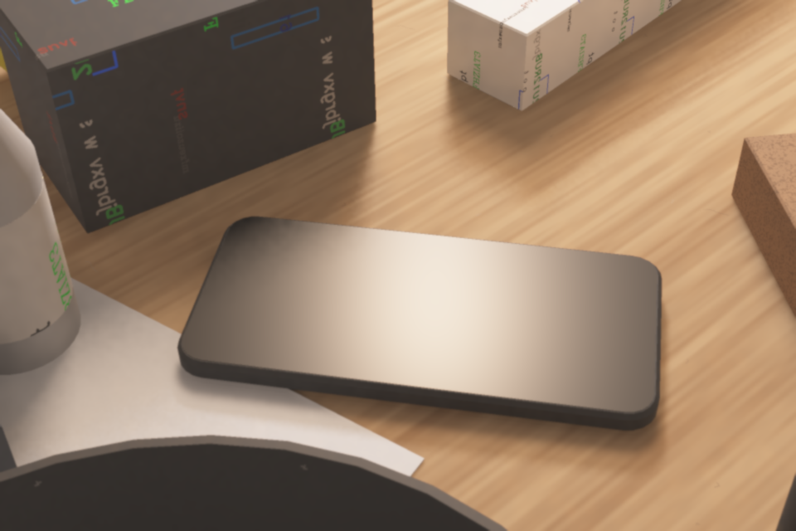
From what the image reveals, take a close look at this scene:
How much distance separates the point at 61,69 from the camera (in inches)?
15.98

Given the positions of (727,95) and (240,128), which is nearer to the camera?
(240,128)

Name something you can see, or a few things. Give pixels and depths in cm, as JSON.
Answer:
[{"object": "phone", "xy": [431, 322], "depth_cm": 40.4}]

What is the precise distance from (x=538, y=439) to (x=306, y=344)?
3.25 inches

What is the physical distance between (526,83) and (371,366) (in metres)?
0.166

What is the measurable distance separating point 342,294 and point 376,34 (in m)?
0.182

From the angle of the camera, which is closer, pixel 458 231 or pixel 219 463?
pixel 219 463

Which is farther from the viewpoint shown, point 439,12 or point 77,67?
point 439,12

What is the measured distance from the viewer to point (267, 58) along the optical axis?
45.1cm

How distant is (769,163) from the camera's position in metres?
0.433

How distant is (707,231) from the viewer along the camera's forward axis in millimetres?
450

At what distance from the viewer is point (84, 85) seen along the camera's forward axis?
415mm

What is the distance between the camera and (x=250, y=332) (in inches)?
15.83

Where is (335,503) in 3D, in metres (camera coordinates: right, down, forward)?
(-0.017, 0.063, 0.319)

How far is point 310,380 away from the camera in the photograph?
388 millimetres

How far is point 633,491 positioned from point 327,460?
0.338ft

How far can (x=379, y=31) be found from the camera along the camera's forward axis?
555mm

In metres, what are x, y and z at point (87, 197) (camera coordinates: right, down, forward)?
(-0.115, -0.025, 0.443)
